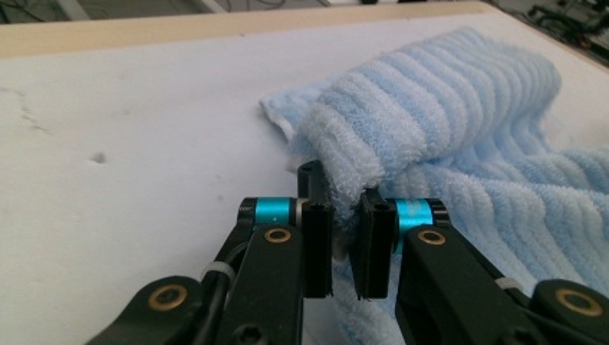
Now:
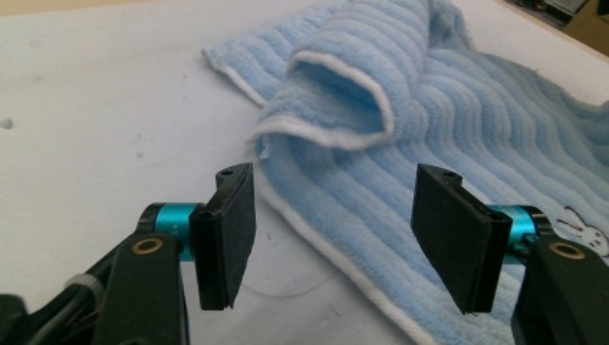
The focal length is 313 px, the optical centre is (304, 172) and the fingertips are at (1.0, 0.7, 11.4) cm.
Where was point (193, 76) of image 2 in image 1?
[253, 127]
